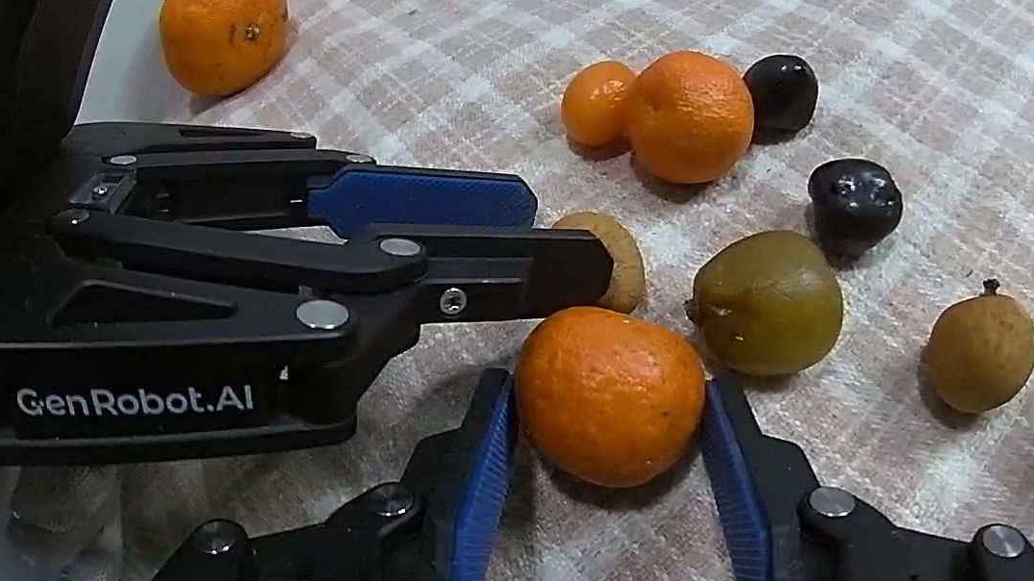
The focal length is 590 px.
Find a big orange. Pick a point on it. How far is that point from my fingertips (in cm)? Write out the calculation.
Where the fingertips would meet: pixel (608, 402), depth ~ 12.9 cm
Big orange: pixel (692, 107), depth ~ 15.2 cm
Ahead = object depth - fingertip depth = 15.2 - 12.9 = 2.3 cm
Right of the fingertips ~ 2.2 cm
Down from the fingertips ~ -7.1 cm
Distance = sqrt(ahead**2 + right**2 + down**2) = sqrt(2.3**2 + 2.2**2 + (-7.1)**2) = 7.8 cm
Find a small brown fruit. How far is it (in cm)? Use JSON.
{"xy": [980, 359], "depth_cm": 10.6}
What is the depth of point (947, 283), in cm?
13.8
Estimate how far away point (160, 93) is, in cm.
26.0
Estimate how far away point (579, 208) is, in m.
0.171
